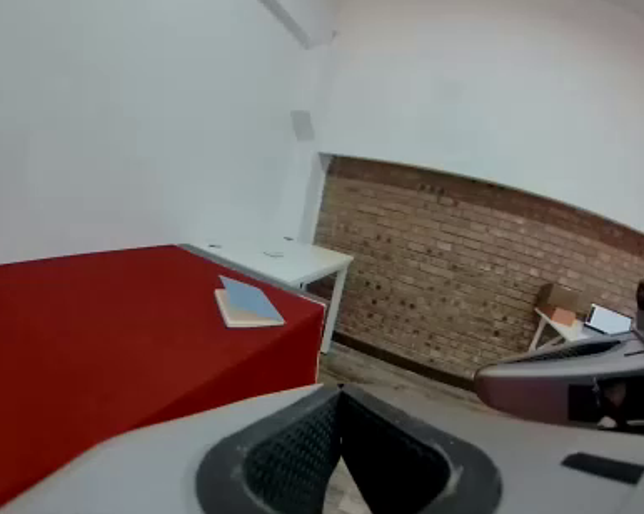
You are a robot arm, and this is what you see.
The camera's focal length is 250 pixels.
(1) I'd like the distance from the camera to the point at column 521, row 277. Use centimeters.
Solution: The depth is 140 cm.
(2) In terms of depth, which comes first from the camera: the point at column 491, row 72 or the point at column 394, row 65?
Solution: The point at column 491, row 72 sits closer.
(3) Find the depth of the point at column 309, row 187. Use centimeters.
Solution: 181 cm or so.
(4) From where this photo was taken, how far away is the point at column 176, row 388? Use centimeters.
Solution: It's about 36 cm away.
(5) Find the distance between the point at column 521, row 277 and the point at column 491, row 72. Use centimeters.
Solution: Somewhere around 140 cm.
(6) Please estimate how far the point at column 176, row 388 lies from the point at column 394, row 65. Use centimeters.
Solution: Somewhere around 208 cm.
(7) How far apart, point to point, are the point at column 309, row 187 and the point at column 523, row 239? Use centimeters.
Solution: It comes to 153 cm.
